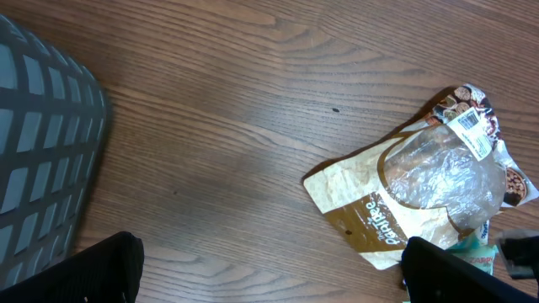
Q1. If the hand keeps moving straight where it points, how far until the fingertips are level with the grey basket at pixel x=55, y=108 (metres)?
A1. The grey basket at pixel x=55, y=108: 0.106 metres.

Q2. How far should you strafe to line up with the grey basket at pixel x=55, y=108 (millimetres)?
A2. Around 145 millimetres to the left.

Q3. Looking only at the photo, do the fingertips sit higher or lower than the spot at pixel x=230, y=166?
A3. In the photo, the fingertips appear lower than the spot at pixel x=230, y=166.

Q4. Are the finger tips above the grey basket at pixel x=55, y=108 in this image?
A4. No.

